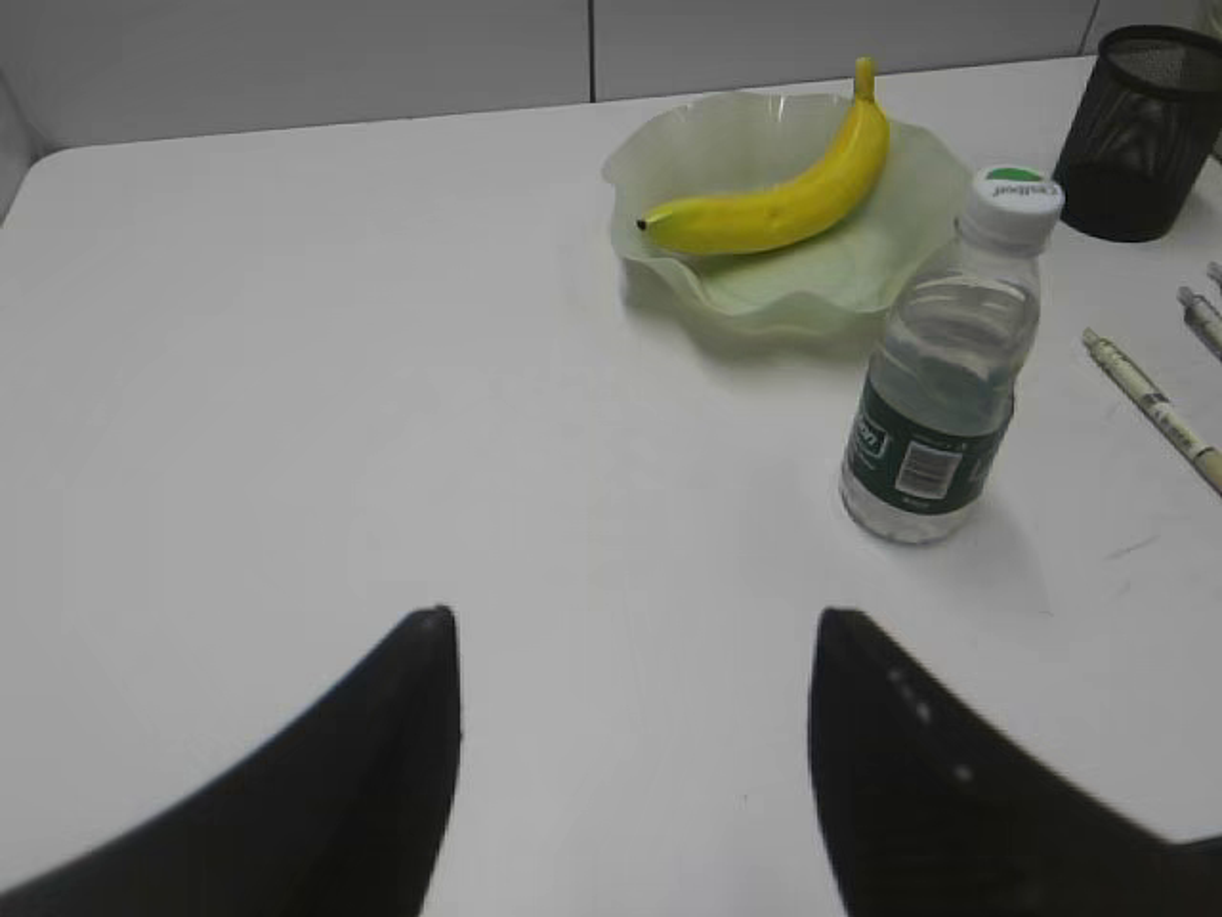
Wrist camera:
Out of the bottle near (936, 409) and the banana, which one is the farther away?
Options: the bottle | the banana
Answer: the banana
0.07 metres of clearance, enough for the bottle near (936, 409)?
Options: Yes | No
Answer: Yes
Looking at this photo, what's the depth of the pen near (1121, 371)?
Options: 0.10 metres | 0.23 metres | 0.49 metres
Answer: 0.49 metres
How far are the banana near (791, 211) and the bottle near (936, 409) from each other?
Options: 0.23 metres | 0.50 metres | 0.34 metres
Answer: 0.23 metres
